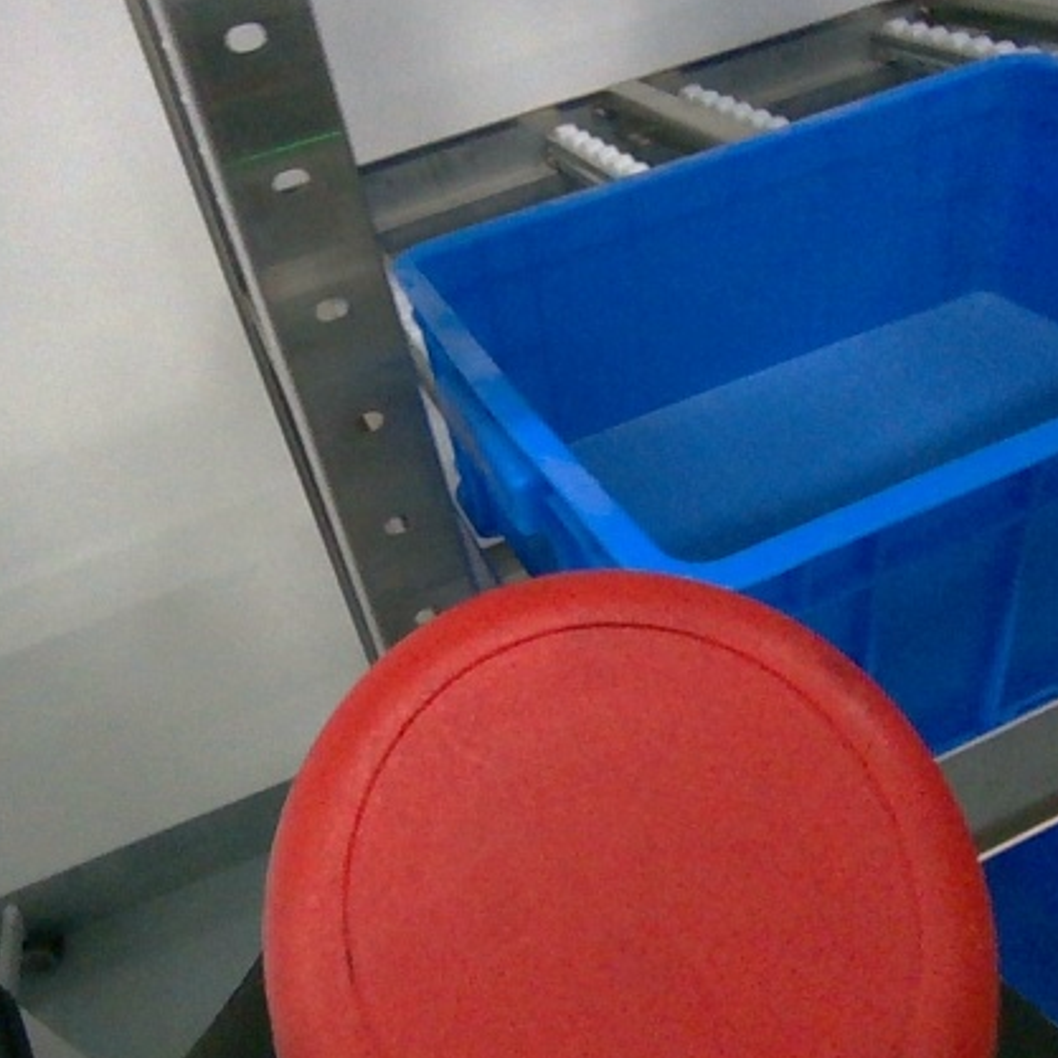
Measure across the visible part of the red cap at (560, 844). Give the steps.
Actual size: about 4.6 cm
Endpoints: (277, 844), (970, 844)
Size in the image = 970 - 277 = 693 px
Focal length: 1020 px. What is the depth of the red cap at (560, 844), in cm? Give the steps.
Distance from the camera = focal length * actual size / size in the image = 1020 * 4.6 / 693 = 6.8 cm
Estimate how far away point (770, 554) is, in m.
0.337
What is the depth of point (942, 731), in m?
0.429
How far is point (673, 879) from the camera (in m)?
0.067
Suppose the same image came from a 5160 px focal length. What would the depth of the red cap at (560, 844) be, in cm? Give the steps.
Distance from the camera = focal length * actual size / size in the image = 5160 * 4.6 / 693 = 34.3 cm
